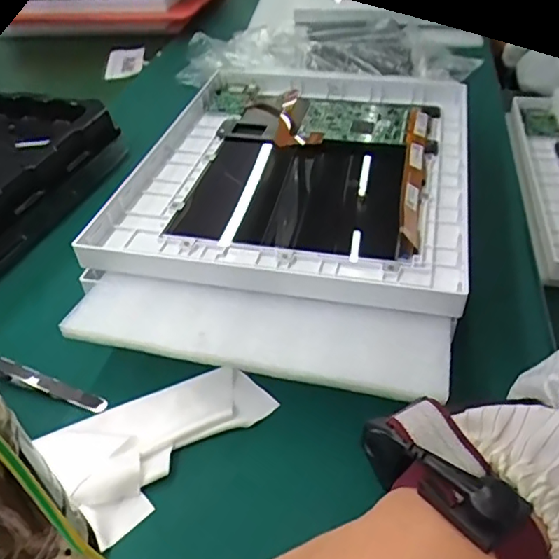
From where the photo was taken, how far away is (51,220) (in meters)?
0.482

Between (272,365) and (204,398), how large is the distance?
0.190 ft

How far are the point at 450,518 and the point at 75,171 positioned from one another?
435 millimetres

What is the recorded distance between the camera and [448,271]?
356 mm

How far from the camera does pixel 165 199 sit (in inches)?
17.24

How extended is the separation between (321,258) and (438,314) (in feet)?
0.284

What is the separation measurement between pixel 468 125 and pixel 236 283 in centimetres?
27.5

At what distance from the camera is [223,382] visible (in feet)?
1.151

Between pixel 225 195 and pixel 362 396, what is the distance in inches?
49.19

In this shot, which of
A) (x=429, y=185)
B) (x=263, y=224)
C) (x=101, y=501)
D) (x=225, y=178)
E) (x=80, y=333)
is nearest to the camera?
(x=101, y=501)

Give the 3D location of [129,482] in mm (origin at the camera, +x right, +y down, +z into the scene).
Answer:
(-79, 107, 295)

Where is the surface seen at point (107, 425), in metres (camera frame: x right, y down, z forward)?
(-0.100, 0.085, 0.326)

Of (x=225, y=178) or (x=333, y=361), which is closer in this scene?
(x=333, y=361)

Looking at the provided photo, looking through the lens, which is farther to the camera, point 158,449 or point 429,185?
point 429,185

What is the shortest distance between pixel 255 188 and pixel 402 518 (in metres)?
1.383

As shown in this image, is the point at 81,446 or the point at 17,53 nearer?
the point at 81,446

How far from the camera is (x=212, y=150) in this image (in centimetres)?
49.0

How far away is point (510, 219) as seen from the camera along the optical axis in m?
0.490

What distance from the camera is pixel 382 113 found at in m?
0.490

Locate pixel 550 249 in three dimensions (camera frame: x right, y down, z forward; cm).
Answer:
(22.1, -2.5, 45.7)

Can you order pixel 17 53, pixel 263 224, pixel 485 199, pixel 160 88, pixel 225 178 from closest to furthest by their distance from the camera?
pixel 485 199 < pixel 160 88 < pixel 17 53 < pixel 225 178 < pixel 263 224

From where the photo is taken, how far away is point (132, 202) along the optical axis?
43.6cm

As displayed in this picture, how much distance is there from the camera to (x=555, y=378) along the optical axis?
0.255 meters
